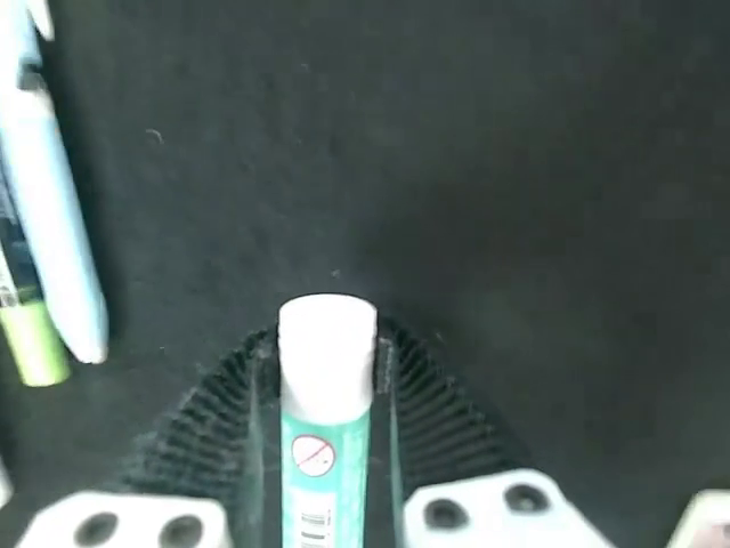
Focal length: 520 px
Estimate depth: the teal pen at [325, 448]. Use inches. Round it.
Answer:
around 5 inches
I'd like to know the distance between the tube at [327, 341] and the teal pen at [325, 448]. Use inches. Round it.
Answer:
around 1 inch
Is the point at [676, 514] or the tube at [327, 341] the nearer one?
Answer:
the tube at [327, 341]
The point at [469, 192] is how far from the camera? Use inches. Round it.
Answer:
around 6 inches
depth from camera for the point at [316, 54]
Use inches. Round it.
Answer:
around 5 inches
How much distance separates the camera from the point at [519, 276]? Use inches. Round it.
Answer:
around 6 inches
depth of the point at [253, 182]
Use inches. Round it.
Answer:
around 6 inches
